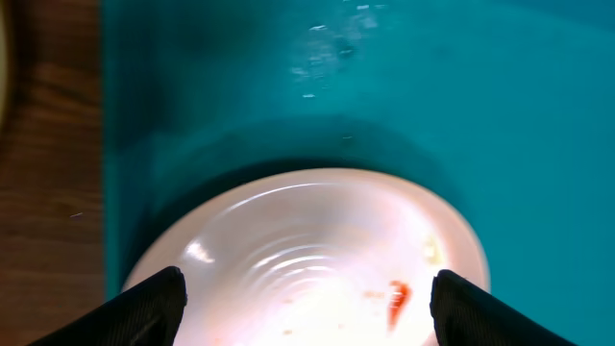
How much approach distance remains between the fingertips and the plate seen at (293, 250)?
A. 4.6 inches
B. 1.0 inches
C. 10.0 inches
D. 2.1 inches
D
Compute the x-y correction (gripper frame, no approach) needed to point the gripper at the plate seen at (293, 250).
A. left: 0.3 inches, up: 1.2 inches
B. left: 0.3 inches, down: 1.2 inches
B
